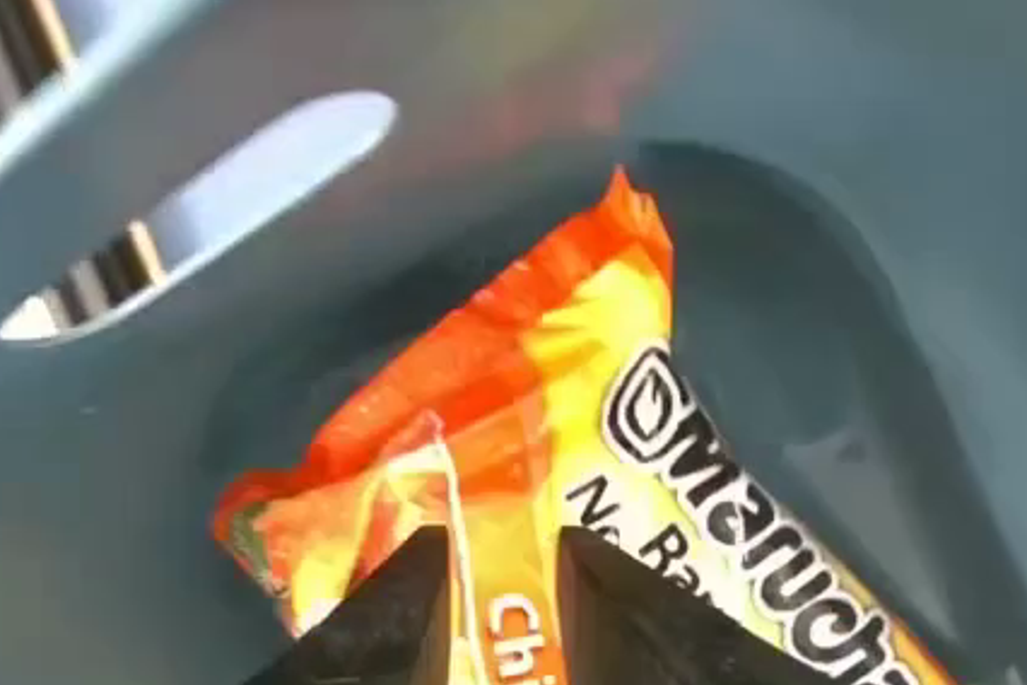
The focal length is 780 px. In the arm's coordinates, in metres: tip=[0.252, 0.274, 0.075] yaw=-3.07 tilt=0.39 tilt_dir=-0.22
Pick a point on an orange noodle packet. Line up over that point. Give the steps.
Orange noodle packet: at (526, 430)
Where the gripper would land: (553, 497)
Offset right in the picture ≈ -0.005 m
Offset up in the picture ≈ 0.011 m
Picture right, in the arm's axes = (cos(yaw), sin(yaw)) = (cos(-3.07), sin(-3.07)) = (-0.997, -0.072)
Picture up, in the arm's axes = (-sin(yaw), cos(yaw)) = (0.072, -0.997)
Move = offset right × picture right + offset up × picture up = -0.005 × (-0.997, -0.072) + 0.011 × (0.072, -0.997) = (0.006, -0.011) m
Goal = tip + move = (0.252, 0.274) + (0.006, -0.011) = (0.258, 0.263) m
Length of the move = √(0.006² + (-0.011)²) = 0.013 m
Already lined up (within 0.02 m)? 0.013 < 0.02, so yes
